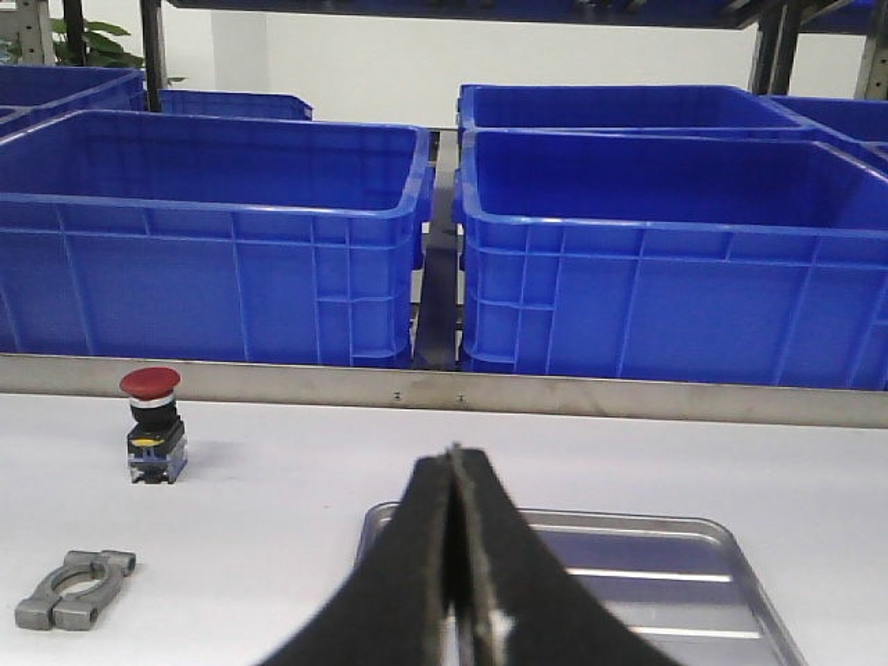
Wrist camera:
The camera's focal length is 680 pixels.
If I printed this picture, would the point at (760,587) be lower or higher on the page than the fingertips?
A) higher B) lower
B
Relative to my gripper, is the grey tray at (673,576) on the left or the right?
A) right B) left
A
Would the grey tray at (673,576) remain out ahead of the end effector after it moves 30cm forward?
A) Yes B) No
B
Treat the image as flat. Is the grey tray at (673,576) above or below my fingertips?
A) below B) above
A
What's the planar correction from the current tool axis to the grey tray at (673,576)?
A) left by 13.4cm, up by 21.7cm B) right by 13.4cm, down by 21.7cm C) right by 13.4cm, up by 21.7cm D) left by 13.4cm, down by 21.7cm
B
